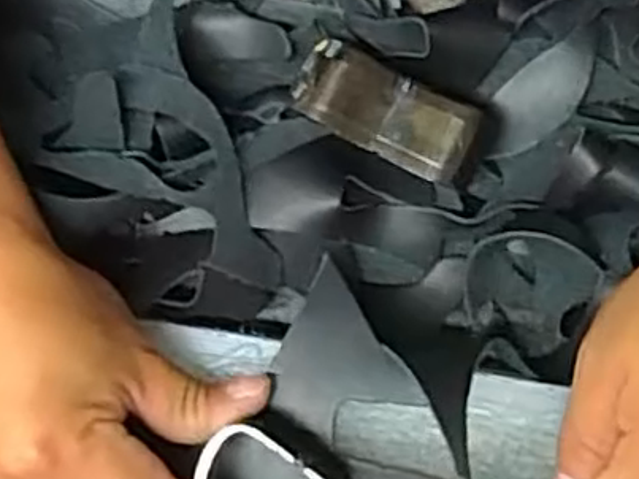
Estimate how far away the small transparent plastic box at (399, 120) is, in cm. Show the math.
Endpoints: (302, 71), (468, 156)
Physical size ≈ 7.4 cm
Size in the image = √((468 − 302)² + (156 − 71)²) = 186 px
Focal length ≈ 960 px
Distance from the camera = focal length × physical size ÷ size in the image = 960 × 7.4 ÷ 186 = 38.2 cm
